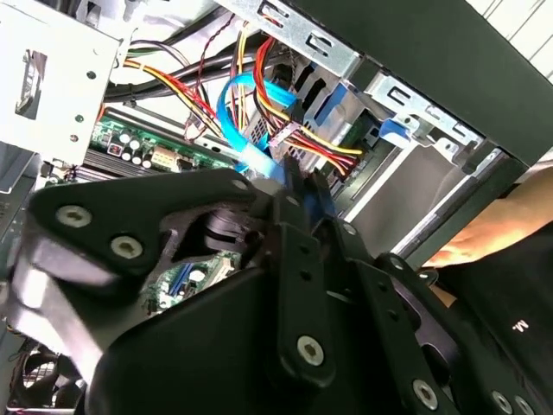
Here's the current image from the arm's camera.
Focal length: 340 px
**Tell which is farther away: the spot at column 412, row 171 or the spot at column 434, row 262.**
spot at column 434, row 262

**how far apart the spot at column 364, row 377 and the spot at column 412, row 171
(Unit: centimetres)**
21.9

**In three-dimensional space, how far apart are the spot at column 509, row 148 and the spot at column 108, row 310? (Unit: centimetres)**
20.6

**Camera distance of the spot at column 364, row 377? (Unit: centimetres)**
7.3

**Where along the depth axis is the spot at column 410, row 149, counting from the camera? (Unit: centimetres)**
19.7

**Estimate the camera's range to the spot at column 509, row 148. (Unit: centimetres)**
18.5

**The spot at column 424, row 362: more than 10 cm from the lens or not? Write 1 for yes and 0 for no.**
0

